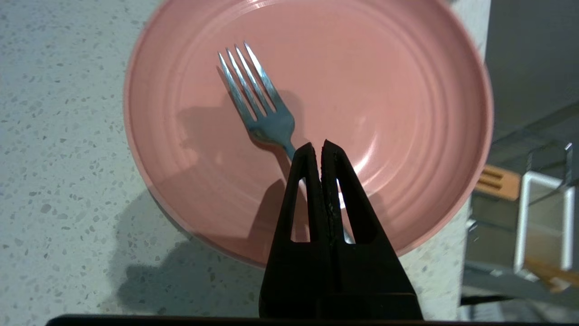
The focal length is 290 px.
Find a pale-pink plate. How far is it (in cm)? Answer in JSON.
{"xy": [385, 90], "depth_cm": 18.5}
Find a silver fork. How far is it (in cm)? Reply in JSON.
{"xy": [258, 99], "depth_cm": 18.0}
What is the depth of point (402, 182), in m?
0.17
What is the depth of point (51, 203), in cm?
16.7
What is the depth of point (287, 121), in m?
0.17
